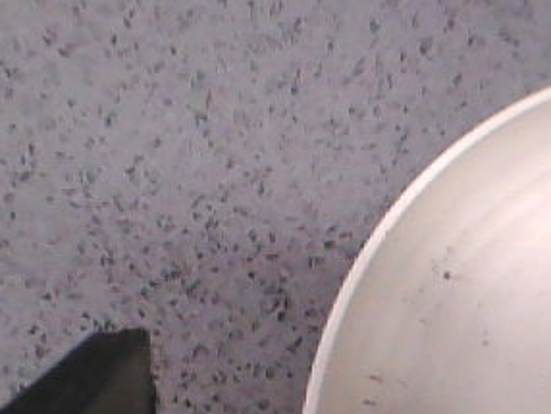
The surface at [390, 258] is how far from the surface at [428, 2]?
3.4 inches

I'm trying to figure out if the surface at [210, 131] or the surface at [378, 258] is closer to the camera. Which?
the surface at [378, 258]

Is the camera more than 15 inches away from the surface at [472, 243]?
no

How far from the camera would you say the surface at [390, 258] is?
8.5 inches

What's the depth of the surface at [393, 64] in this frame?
10.2 inches

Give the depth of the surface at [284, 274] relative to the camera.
9.6 inches

